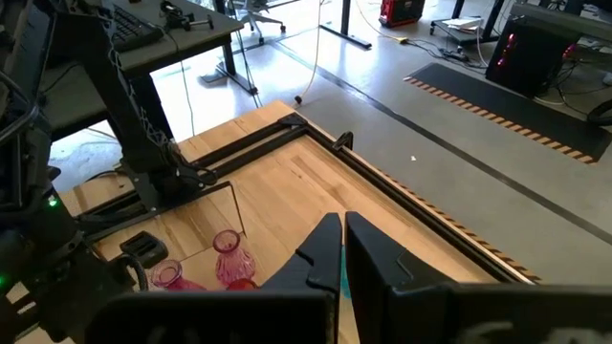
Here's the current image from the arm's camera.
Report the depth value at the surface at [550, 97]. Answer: around 99.8 in
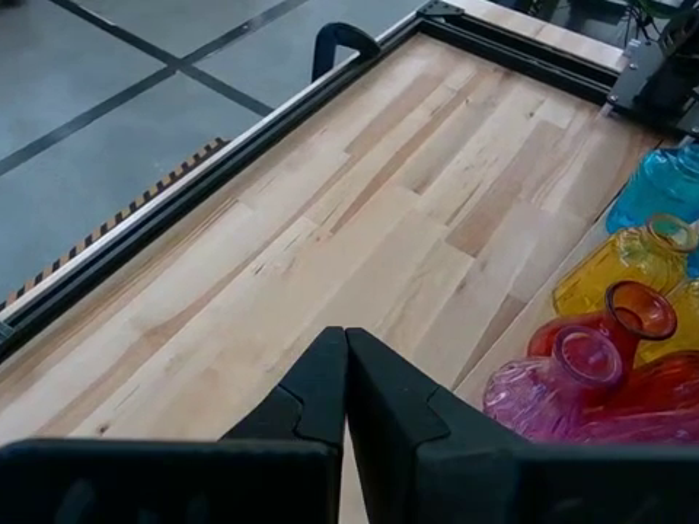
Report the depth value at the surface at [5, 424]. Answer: around 13.7 in
